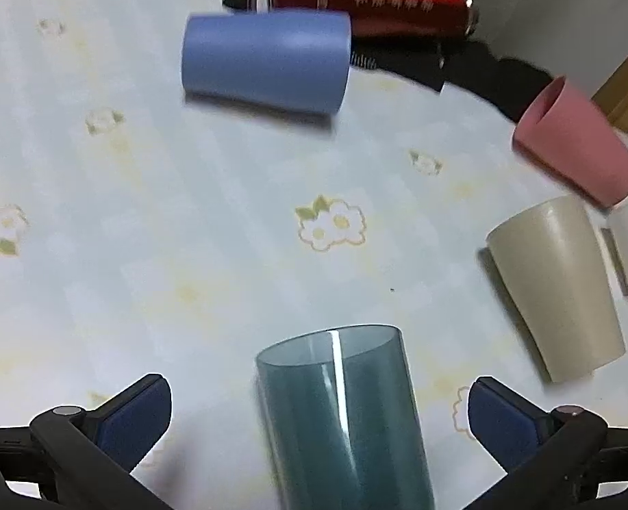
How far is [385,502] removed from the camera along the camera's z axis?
0.600 ft

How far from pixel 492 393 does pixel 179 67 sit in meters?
0.304

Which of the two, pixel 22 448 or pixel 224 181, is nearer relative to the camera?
pixel 22 448

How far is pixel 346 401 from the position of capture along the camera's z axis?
0.189 meters

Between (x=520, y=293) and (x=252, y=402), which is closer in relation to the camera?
(x=252, y=402)

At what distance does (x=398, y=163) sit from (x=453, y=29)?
0.152 metres

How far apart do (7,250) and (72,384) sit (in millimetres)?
83

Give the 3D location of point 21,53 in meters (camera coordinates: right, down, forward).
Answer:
(-0.212, -0.146, 0.305)

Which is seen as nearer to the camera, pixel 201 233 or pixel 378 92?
pixel 201 233

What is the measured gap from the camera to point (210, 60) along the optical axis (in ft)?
0.961

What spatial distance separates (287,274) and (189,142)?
106 mm

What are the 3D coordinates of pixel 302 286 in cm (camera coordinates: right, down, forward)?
(-0.6, 1.7, 28.3)

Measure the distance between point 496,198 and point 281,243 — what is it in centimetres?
17.4

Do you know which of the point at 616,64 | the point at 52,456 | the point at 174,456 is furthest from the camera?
the point at 616,64

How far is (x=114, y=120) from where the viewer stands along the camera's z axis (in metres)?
0.300

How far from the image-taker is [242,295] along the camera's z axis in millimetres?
271

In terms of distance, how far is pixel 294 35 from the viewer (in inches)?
11.45

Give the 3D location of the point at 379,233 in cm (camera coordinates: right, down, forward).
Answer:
(4.1, -1.3, 31.6)

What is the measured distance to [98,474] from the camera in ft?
0.237

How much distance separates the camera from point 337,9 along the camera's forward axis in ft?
1.140

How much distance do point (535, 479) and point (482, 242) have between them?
0.928ft

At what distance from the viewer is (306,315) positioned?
276mm

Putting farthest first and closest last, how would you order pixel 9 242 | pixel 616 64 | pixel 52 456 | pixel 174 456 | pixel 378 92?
1. pixel 616 64
2. pixel 378 92
3. pixel 9 242
4. pixel 174 456
5. pixel 52 456
